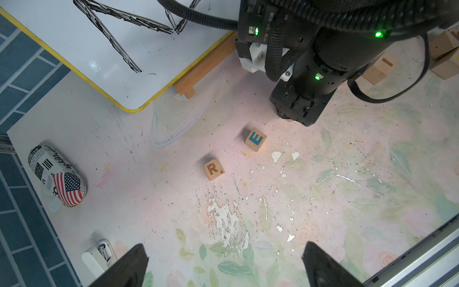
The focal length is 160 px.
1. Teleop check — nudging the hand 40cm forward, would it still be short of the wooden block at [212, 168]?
Nope
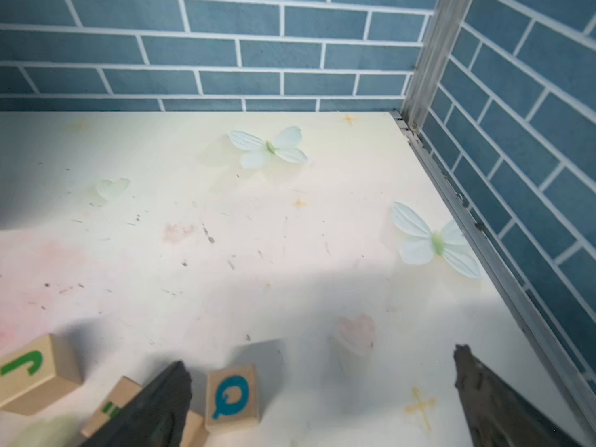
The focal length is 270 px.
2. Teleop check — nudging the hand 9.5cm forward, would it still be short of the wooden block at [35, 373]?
Nope
